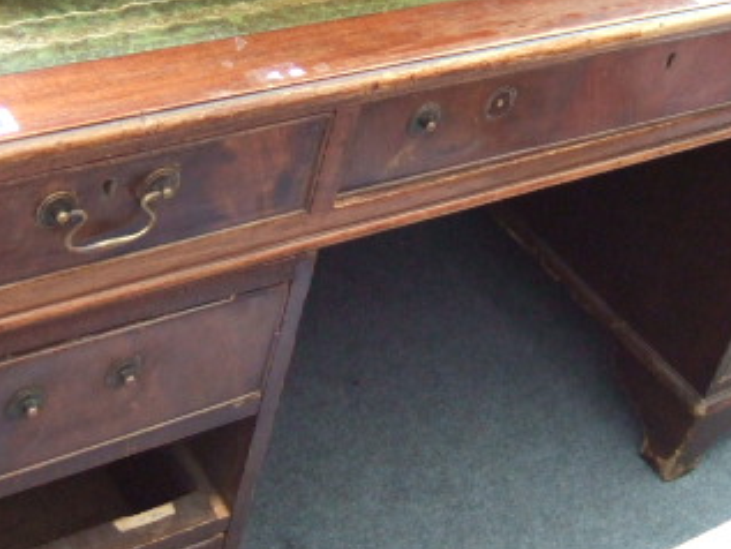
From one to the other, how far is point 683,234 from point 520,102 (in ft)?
2.49

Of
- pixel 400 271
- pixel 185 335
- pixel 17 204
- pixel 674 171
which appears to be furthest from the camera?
pixel 400 271

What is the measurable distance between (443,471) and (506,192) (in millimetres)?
740

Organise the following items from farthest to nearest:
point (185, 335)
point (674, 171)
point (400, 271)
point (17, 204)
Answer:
1. point (400, 271)
2. point (674, 171)
3. point (185, 335)
4. point (17, 204)

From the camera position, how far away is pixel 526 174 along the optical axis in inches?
53.3

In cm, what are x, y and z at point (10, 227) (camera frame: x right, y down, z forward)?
(-24, -3, 103)

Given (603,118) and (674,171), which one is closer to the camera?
(603,118)

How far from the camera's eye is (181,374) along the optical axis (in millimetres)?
1268

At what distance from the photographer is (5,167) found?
3.20 ft

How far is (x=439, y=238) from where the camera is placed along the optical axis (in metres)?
2.42

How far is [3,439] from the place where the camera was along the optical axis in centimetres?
119

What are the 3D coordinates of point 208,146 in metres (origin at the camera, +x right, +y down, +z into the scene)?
(-0.11, -0.09, 1.08)

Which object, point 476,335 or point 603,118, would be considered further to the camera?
point 476,335

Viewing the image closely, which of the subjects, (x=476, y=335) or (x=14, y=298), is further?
(x=476, y=335)

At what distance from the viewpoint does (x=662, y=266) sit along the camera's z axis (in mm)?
2030

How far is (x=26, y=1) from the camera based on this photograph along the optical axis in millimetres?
1104

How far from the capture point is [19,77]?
3.37ft

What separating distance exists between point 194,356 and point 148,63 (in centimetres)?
29

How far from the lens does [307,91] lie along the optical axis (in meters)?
1.10

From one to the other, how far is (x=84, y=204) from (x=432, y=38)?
32 cm

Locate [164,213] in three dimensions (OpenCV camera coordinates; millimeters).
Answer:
(-147, -45, 1104)

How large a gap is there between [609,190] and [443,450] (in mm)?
426

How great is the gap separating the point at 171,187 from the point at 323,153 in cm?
14
